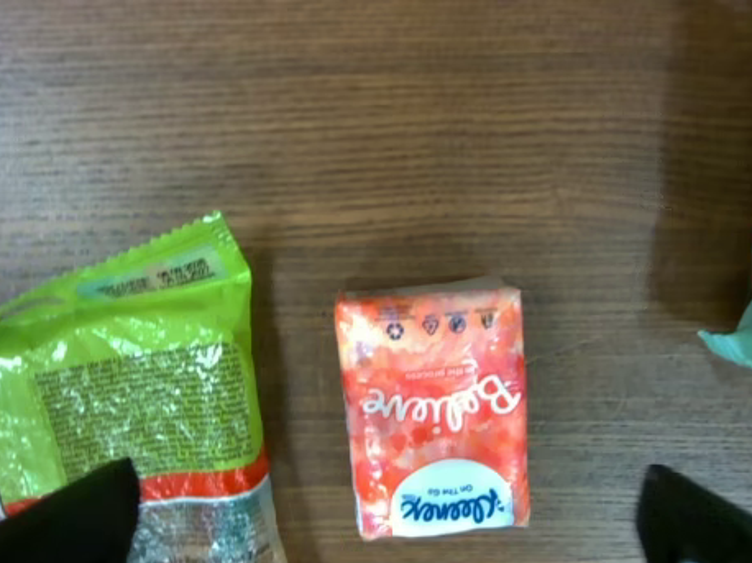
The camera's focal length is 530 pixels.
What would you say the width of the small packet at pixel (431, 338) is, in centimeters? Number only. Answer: 5.1
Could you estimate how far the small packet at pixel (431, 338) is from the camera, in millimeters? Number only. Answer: 145
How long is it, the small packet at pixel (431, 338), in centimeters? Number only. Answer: 7.2
